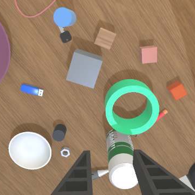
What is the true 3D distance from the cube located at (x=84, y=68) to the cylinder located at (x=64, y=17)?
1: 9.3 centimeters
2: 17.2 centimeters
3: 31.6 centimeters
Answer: 1
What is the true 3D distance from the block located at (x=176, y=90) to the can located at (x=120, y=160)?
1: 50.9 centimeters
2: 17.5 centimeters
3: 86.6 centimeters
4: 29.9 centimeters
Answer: 2
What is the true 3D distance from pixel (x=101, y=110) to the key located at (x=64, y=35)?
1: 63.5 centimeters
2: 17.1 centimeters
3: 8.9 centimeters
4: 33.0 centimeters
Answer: 2
